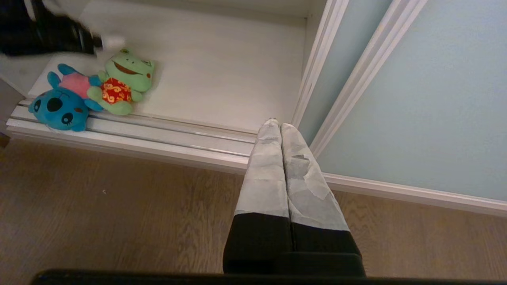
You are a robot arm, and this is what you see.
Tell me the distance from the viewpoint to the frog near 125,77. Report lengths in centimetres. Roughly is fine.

Approximately 71 centimetres

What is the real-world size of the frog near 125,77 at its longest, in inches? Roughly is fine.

Approximately 7 inches

